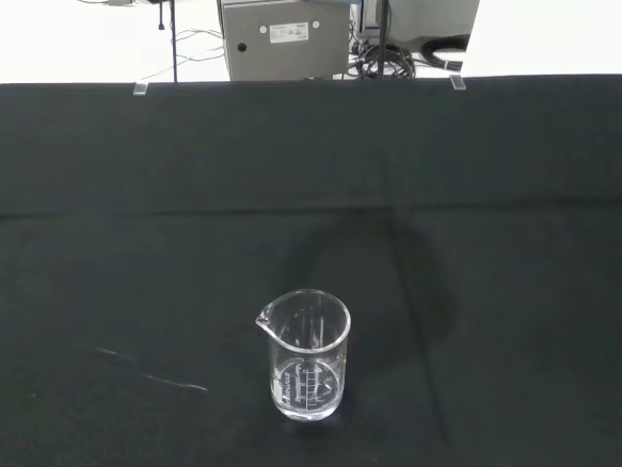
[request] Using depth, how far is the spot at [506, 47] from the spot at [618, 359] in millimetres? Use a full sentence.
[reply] The spot at [506, 47] and the spot at [618, 359] are 1077 millimetres apart.
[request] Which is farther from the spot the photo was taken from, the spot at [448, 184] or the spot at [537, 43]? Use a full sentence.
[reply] Between the spot at [448, 184] and the spot at [537, 43], the greater distance from the camera belongs to the spot at [537, 43].
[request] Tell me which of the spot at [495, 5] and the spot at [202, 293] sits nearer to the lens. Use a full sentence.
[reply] Comparing the spot at [495, 5] with the spot at [202, 293], the nearer to the camera is the spot at [202, 293].
